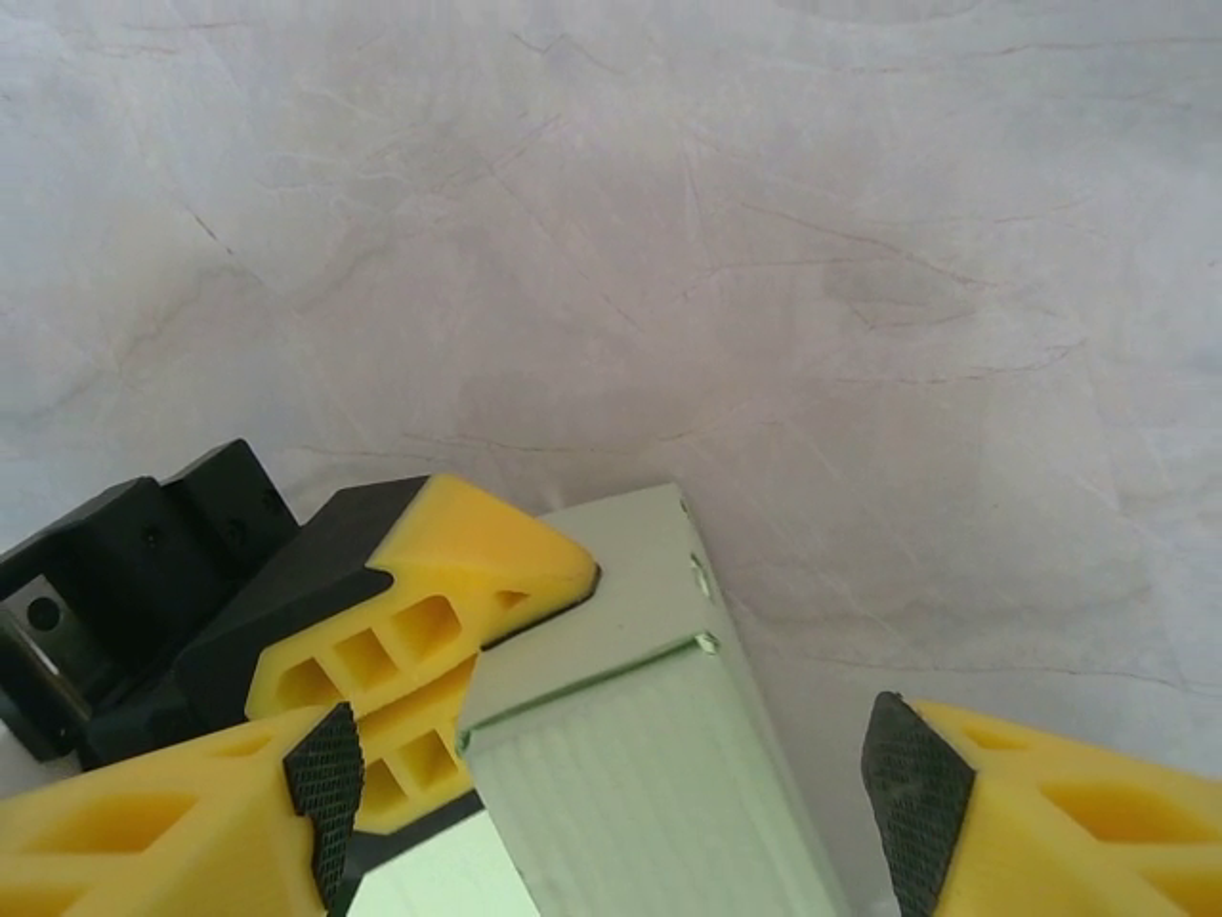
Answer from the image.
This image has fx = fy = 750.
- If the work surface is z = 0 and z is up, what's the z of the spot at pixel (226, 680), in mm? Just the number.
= 107
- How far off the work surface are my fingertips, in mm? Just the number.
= 116
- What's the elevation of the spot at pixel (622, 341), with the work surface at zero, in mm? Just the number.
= 0
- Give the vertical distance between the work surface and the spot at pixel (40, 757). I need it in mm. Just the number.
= 119
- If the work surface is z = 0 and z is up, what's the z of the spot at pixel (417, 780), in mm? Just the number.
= 91
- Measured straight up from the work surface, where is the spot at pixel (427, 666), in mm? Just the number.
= 91
